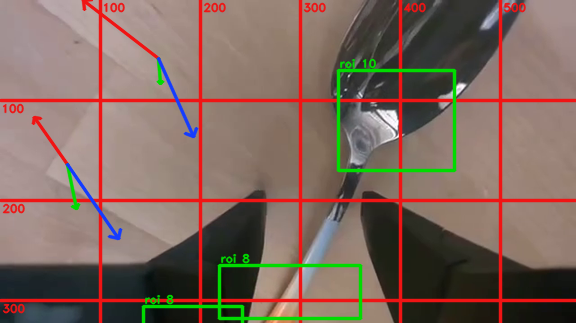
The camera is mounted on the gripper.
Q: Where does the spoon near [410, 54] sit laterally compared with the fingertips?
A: 0.023m to the right
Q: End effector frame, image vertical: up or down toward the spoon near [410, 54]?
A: up
